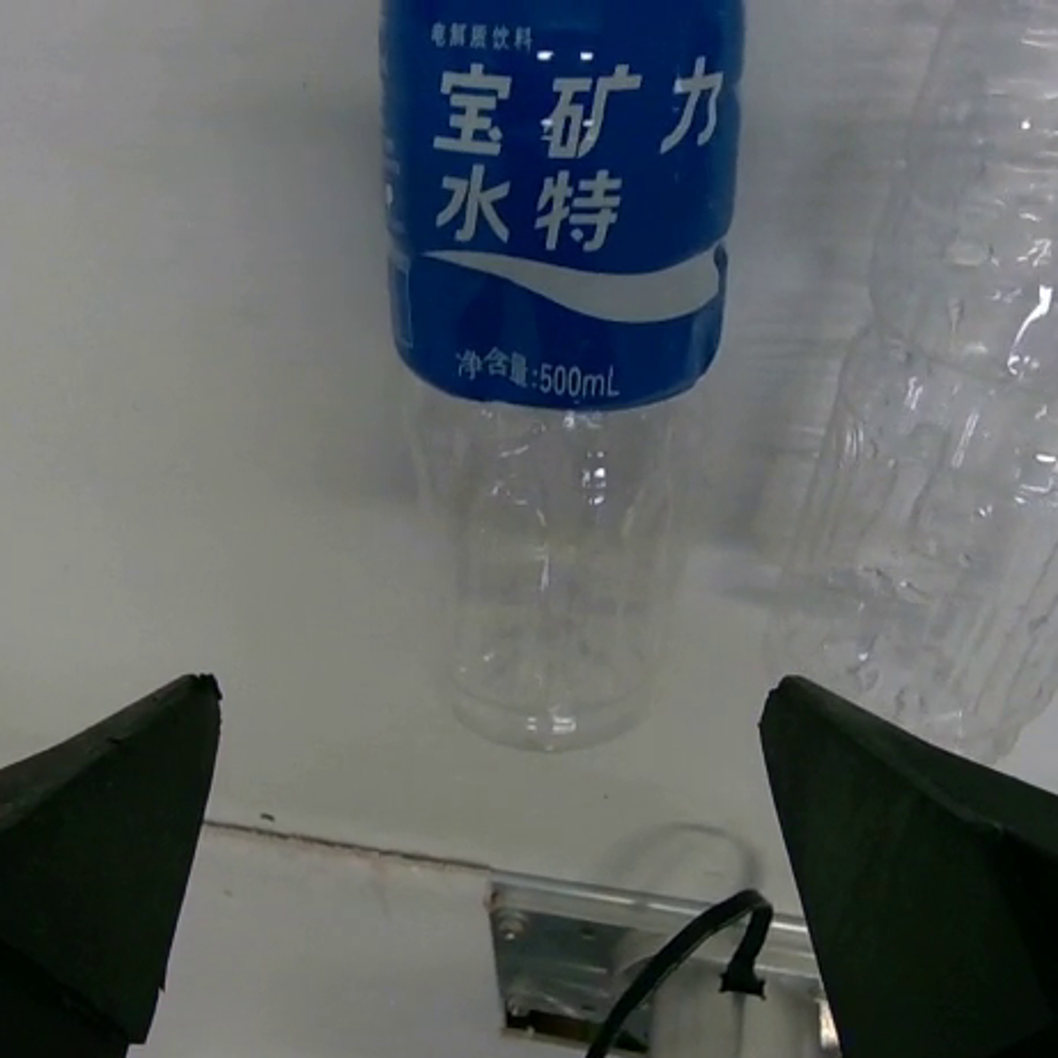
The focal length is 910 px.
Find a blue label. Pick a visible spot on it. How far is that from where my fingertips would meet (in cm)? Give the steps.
Where the fingertips would meet: at (488, 693), depth ~ 14.9 cm
Blue label: at (563, 131), depth ~ 13.4 cm
Forward = object depth - fingertip depth = 13.4 - 14.9 = -1.5 cm
Right of the fingertips ~ 1.1 cm
Down from the fingertips ~ -8.5 cm
Distance = sqrt(forward**2 + right**2 + down**2) = sqrt((-1.5)**2 + 1.1**2 + (-8.5)**2) = 8.7 cm
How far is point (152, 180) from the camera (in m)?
0.217
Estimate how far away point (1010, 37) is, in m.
0.164
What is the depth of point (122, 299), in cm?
23.9
